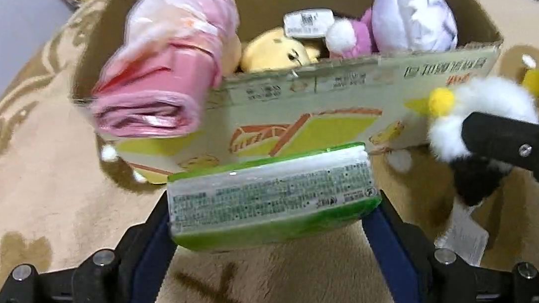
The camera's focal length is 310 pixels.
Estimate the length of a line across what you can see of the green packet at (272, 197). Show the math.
Actual size ≈ 3.0 cm
Edges: (266, 158), (280, 241)
Size in the image = √((280 - 266)² + (241 - 158)²) = 84 px
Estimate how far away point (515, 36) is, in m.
0.295
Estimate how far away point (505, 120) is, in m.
0.110
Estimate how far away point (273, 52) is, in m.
0.226
